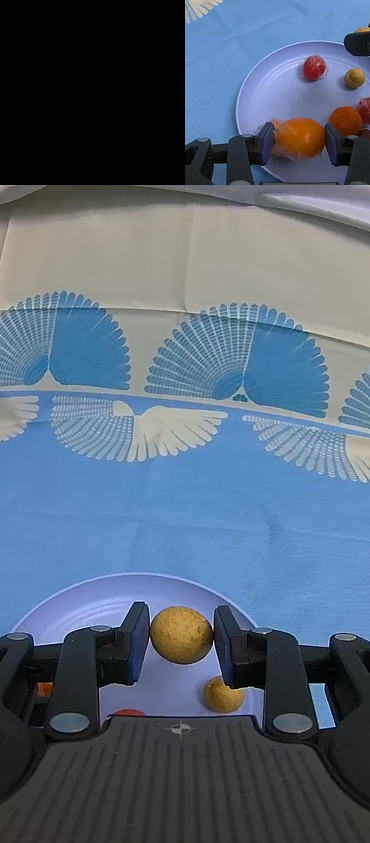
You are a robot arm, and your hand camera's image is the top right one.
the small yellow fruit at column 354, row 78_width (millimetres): 29
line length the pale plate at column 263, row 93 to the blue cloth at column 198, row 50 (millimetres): 156
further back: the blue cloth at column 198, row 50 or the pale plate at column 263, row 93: blue cloth
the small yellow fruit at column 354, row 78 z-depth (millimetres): 255
